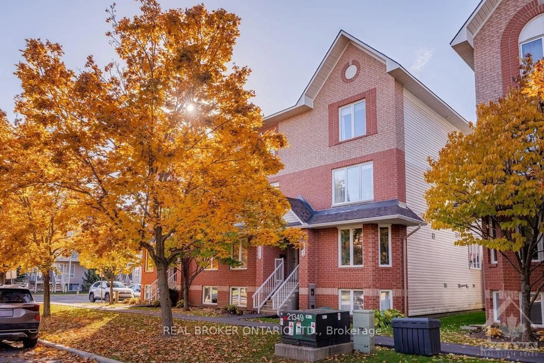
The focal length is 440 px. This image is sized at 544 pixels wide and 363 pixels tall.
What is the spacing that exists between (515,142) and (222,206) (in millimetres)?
7734

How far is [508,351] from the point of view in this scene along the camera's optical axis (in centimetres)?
1031

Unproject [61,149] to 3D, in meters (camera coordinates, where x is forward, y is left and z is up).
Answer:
(10.77, 5.21, 0.80)

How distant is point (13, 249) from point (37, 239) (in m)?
2.78

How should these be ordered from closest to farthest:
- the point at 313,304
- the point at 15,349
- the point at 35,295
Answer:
the point at 15,349
the point at 313,304
the point at 35,295

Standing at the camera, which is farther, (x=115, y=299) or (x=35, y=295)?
(x=35, y=295)

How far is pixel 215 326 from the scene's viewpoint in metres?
15.3

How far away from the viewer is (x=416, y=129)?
2030cm

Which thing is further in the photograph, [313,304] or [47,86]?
[313,304]

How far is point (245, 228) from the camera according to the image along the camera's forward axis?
1340 cm

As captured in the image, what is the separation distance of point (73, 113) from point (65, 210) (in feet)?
9.61

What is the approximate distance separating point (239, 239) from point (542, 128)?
468 inches

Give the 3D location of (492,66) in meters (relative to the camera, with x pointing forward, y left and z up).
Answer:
(15.60, -7.90, 4.11)

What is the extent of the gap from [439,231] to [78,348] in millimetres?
16648

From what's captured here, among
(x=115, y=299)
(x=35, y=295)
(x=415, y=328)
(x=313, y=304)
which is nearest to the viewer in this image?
(x=415, y=328)

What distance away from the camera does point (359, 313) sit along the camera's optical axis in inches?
423

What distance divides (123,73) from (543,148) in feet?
37.4

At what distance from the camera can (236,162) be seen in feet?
39.4

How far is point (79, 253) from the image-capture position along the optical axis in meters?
19.6

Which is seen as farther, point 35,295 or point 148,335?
point 35,295

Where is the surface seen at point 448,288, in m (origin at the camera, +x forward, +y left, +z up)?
(21.08, -8.53, -5.19)

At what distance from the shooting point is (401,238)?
18047mm

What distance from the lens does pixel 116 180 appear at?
10617 millimetres
